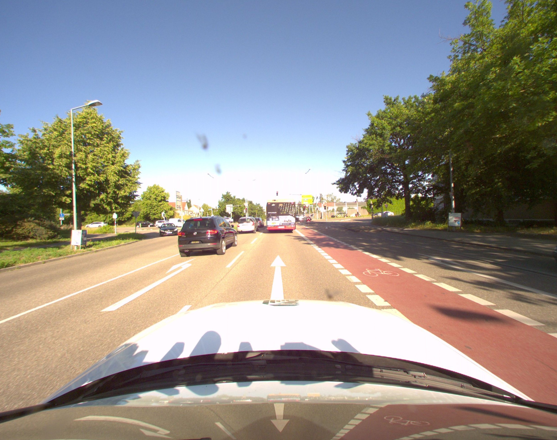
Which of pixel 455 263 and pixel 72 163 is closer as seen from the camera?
pixel 455 263

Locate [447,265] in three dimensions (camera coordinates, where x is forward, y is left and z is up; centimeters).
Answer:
(668, -508, -134)

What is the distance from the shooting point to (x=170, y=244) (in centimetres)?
1545

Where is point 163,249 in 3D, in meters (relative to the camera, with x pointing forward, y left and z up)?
(12.75, 6.65, -1.66)

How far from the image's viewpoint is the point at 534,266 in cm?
610

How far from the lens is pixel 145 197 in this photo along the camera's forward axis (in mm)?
64601

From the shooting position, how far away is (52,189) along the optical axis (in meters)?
12.3

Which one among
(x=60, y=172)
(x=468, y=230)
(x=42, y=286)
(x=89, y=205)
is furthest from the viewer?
(x=89, y=205)

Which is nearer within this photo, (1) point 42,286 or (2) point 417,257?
(1) point 42,286

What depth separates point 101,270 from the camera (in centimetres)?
760

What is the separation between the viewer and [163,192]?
6773cm

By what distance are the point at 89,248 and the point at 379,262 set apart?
16.2 m

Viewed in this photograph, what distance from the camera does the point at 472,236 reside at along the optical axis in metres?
11.6

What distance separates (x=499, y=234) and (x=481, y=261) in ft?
22.1

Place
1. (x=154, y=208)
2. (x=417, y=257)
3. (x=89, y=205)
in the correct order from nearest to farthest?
1. (x=417, y=257)
2. (x=89, y=205)
3. (x=154, y=208)

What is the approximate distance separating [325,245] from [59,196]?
15.3m

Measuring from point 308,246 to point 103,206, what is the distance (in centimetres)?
1430

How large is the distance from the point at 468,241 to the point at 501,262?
14.1 ft

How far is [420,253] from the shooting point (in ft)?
28.7

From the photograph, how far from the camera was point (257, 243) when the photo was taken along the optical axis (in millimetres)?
13051

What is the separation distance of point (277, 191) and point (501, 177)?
3035cm

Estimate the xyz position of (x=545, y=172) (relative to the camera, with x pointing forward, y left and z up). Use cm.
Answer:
(1270, -1536, 273)

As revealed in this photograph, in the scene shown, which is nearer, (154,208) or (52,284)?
(52,284)
